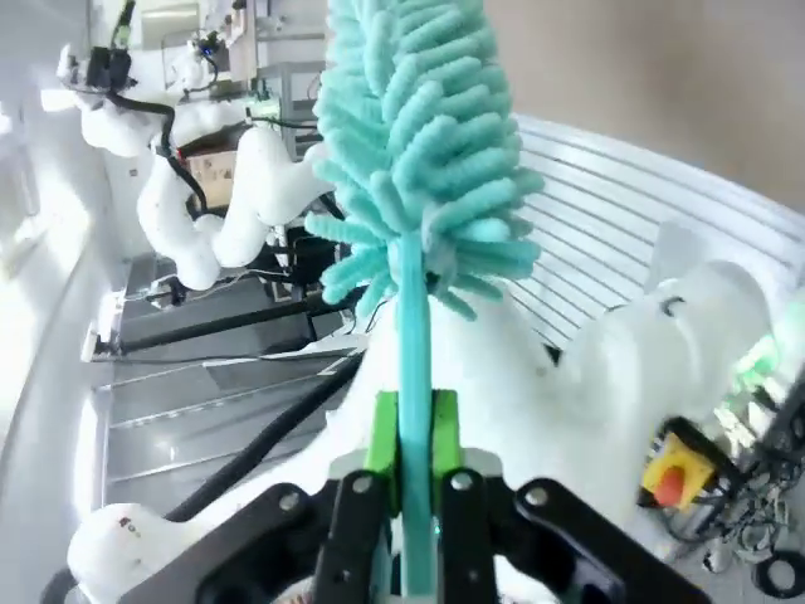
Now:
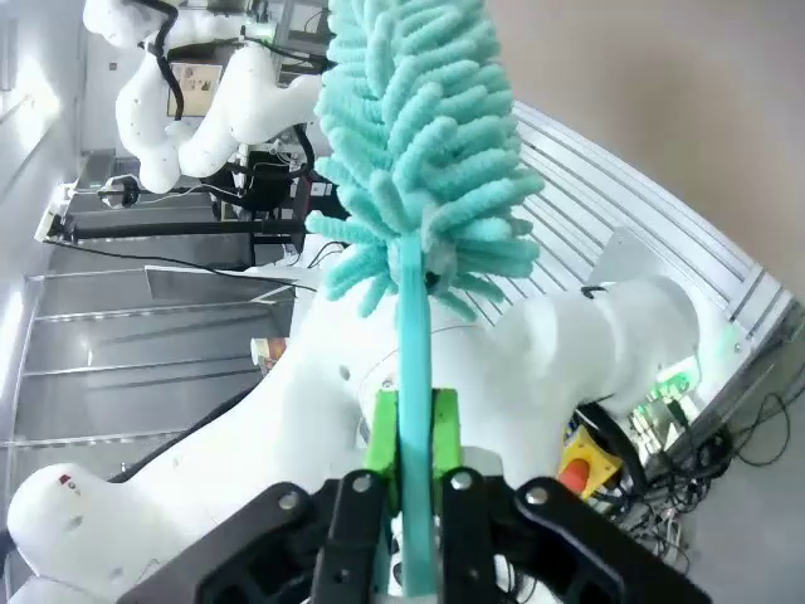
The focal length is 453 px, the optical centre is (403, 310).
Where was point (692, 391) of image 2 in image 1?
[774, 372]
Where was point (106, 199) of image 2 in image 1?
[155, 302]
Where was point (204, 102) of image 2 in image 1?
[226, 191]
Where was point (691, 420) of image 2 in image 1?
[778, 402]
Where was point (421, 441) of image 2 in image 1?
moved
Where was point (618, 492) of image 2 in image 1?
[718, 492]
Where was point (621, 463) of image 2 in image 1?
[720, 463]
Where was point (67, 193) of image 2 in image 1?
[117, 301]
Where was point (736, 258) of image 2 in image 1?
[789, 221]
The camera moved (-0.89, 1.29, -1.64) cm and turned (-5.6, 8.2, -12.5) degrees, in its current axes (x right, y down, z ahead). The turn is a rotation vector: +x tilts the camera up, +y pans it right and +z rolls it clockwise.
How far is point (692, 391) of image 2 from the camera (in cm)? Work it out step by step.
Match in image 1: (774, 372)
Lens distortion: too large to triangulate
Depth by eye ~ 44.4 cm
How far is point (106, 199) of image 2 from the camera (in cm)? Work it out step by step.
Match in image 1: (155, 302)
Lens distortion: too large to triangulate
Depth by eye ~ 203.6 cm
